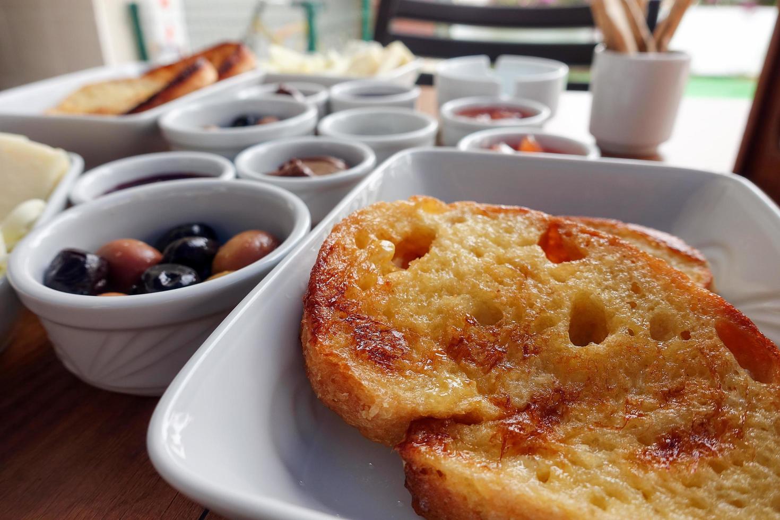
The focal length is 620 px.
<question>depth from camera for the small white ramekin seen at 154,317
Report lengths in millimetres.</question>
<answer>180 millimetres</answer>
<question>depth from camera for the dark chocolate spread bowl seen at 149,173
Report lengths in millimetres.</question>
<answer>291 millimetres</answer>
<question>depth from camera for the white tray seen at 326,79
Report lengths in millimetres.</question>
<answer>447 millimetres</answer>
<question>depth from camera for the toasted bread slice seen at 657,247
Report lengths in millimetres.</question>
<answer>211 millimetres</answer>
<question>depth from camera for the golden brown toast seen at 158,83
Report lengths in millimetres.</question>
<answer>421 millimetres</answer>
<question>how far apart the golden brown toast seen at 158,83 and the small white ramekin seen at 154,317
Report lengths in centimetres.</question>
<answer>29.1 centimetres</answer>
